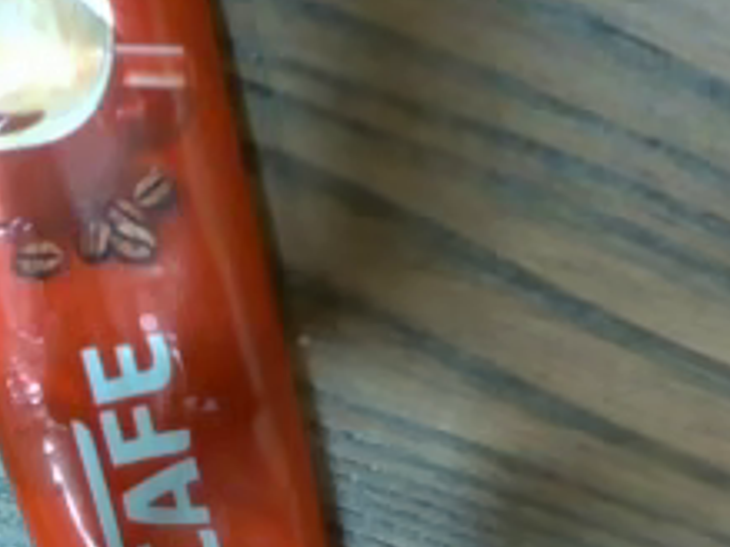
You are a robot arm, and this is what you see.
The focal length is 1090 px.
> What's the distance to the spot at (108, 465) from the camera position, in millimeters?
92 millimeters.
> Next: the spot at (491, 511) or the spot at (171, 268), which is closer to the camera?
The spot at (171, 268).
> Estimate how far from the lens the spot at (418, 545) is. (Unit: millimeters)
110 millimeters.
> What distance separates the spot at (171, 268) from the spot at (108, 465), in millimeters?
19 millimeters.
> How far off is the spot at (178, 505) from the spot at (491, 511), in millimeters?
33 millimeters.
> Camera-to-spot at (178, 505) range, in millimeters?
94 millimeters.
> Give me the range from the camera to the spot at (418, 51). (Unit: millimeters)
96 millimeters.
